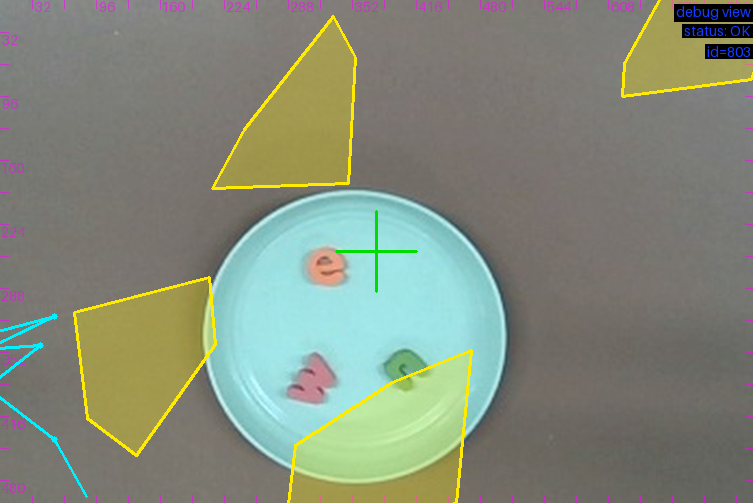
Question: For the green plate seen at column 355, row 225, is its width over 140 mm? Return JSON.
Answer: {"result": true}

